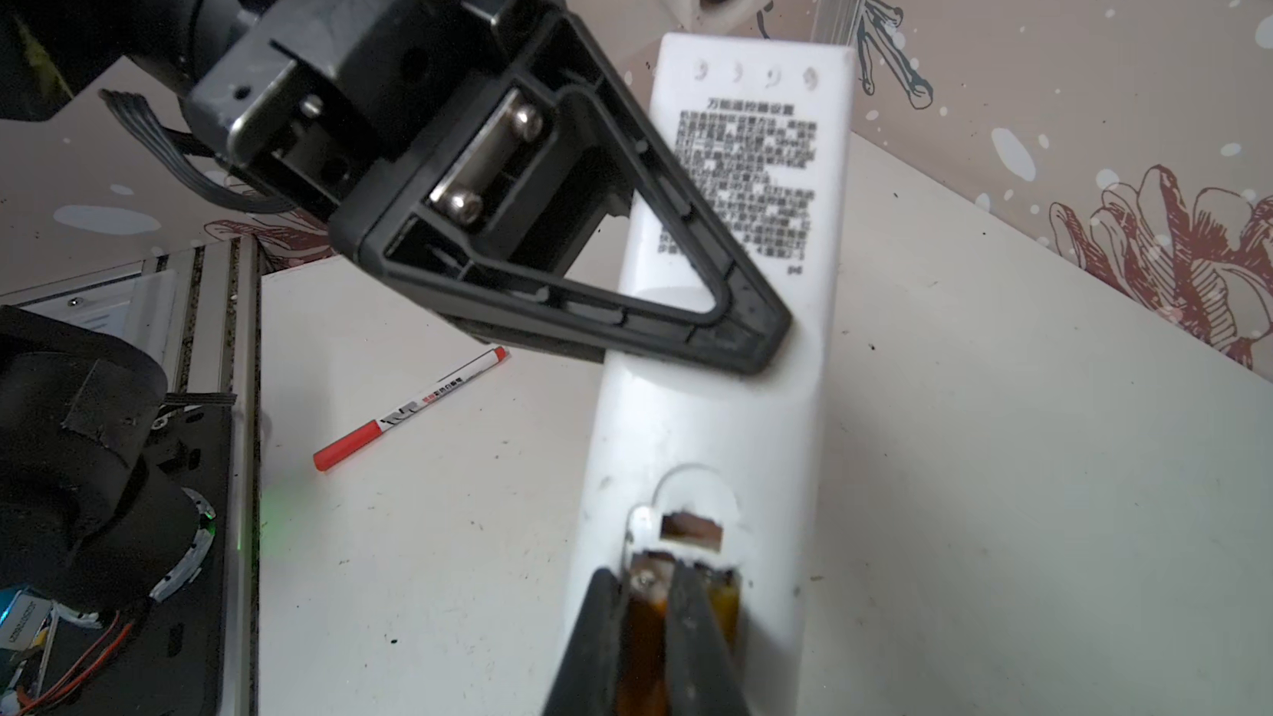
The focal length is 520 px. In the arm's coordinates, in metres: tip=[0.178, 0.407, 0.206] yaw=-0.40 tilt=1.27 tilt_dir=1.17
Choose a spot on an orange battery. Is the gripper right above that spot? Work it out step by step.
Orange battery: pixel (640, 650)
Where the gripper would land: (639, 593)
Offset right in the picture: about 0.001 m
Offset up in the picture: about -0.007 m
Picture right, in the arm's axes = (cos(yaw), sin(yaw)) = (cos(-0.40), sin(-0.40)) = (0.921, -0.389)
Picture up, in the arm's axes = (-sin(yaw), cos(yaw)) = (0.389, 0.921)
Move = offset right * picture right + offset up * picture up = 0.001 * (0.921, -0.389) + (-0.007) * (0.389, 0.921) = (-0.002, -0.007) m
Goal = tip + move = (0.178, 0.407) + (-0.002, -0.007) = (0.176, 0.400) m
Length of the move = sqrt((-0.002)^2 + (-0.007)^2) = 0.007 m
Lined up (within 0.02 m)? 0.007 < 0.02, so yes
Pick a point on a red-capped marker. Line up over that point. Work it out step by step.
Red-capped marker: pixel (404, 413)
Where the gripper would land: (639, 593)
Offset right in the picture: about -0.165 m
Offset up in the picture: about 0.182 m
Picture right, in the arm's axes = (cos(yaw), sin(yaw)) = (cos(-0.40), sin(-0.40)) = (0.921, -0.389)
Picture up, in the arm's axes = (-sin(yaw), cos(yaw)) = (0.389, 0.921)
Move = offset right * picture right + offset up * picture up = -0.165 * (0.921, -0.389) + 0.182 * (0.389, 0.921) = (-0.081, 0.232) m
Goal = tip + move = (0.178, 0.407) + (-0.081, 0.232) = (0.097, 0.639) m
Length of the move = sqrt((-0.081)^2 + 0.232^2) = 0.246 m
Already lined up (within 0.02 m)? 0.246 >= 0.02, so no
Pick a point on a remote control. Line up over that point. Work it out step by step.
Remote control: pixel (755, 196)
Where the gripper would land: (639, 593)
Offset right in the picture: about 0.026 m
Offset up in the picture: about 0.067 m
Picture right, in the arm's axes = (cos(yaw), sin(yaw)) = (cos(-0.40), sin(-0.40)) = (0.921, -0.389)
Picture up, in the arm's axes = (-sin(yaw), cos(yaw)) = (0.389, 0.921)
Move = offset right * picture right + offset up * picture up = 0.026 * (0.921, -0.389) + 0.067 * (0.389, 0.921) = (0.050, 0.052) m
Goal = tip + move = (0.178, 0.407) + (0.050, 0.052) = (0.228, 0.459) m
Length of the move = sqrt(0.050^2 + 0.052^2) = 0.072 m
Already lined up (within 0.02 m)? 0.072 >= 0.02, so no
